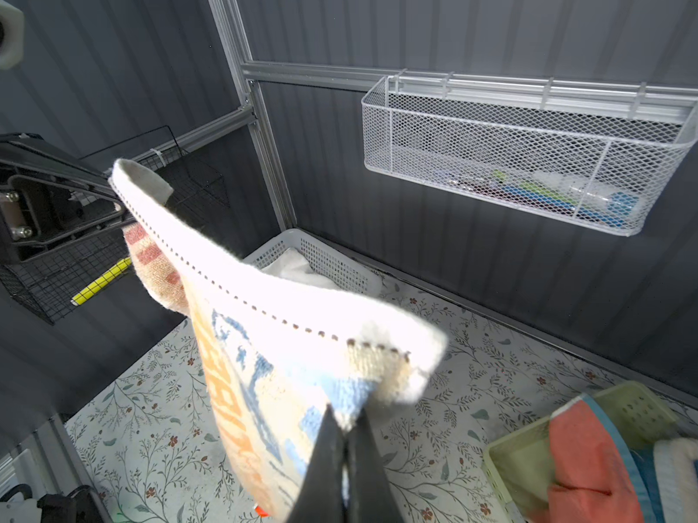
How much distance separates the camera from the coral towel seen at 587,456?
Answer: About 17.2in
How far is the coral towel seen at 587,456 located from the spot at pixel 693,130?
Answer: About 16.4in
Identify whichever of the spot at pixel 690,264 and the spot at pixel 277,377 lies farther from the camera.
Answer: The spot at pixel 690,264
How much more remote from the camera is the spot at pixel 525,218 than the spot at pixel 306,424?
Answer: About 17.3in
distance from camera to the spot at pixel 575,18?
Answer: About 13.9in
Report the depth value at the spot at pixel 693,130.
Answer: About 12.3in
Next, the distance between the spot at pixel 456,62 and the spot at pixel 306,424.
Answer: About 20.9in
